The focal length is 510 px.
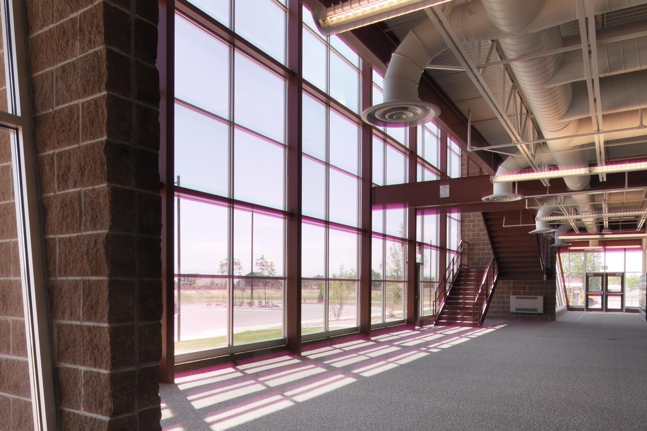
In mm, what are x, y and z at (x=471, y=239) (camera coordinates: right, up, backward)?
(5398, -895, -18181)

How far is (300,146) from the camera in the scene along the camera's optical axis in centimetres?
927

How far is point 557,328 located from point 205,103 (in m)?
12.1

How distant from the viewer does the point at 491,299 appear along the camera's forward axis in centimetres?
1727

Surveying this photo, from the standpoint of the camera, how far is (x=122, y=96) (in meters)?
2.18

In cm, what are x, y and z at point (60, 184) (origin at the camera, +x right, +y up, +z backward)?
(-111, 12, -225)

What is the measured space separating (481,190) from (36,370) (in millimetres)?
9913

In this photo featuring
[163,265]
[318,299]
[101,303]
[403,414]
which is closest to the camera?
[101,303]

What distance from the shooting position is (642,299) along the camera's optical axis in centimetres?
2292

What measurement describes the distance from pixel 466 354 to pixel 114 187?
27.4 ft

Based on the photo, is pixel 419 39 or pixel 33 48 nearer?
pixel 33 48

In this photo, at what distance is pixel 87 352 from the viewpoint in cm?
212

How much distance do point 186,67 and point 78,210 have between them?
19.6 feet

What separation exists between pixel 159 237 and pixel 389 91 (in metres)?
3.94

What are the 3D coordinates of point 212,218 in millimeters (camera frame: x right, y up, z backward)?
(-1697, -64, -8012)

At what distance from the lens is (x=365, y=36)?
22.3 ft

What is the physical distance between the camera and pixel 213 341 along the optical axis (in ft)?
39.1

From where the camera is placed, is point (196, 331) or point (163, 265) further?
point (196, 331)

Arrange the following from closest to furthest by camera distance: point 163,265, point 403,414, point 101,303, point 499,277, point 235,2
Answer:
point 101,303
point 403,414
point 163,265
point 235,2
point 499,277

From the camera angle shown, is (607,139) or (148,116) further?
(607,139)

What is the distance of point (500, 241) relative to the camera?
17.4 m

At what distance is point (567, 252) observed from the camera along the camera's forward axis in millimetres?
33030

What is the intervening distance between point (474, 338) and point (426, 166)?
5658mm
